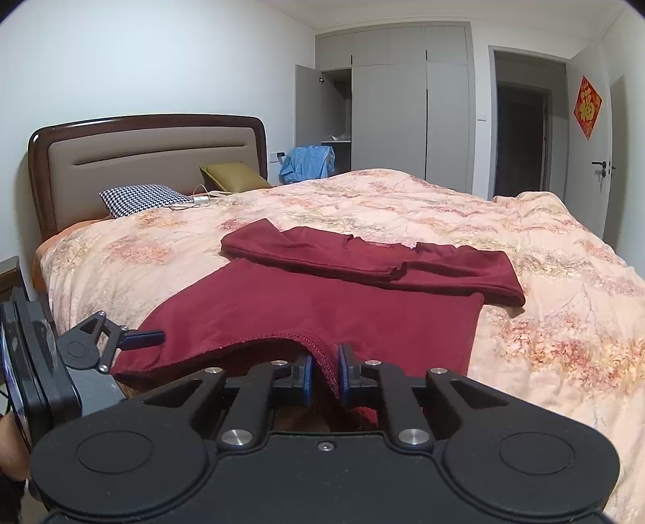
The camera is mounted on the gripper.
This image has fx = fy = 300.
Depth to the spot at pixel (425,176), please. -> around 285.3 cm
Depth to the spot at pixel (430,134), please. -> around 267.3 cm
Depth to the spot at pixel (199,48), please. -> around 174.3 cm
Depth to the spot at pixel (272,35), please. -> around 230.5 cm
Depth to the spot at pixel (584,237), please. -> around 67.3 cm
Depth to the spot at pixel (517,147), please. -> around 342.0 cm
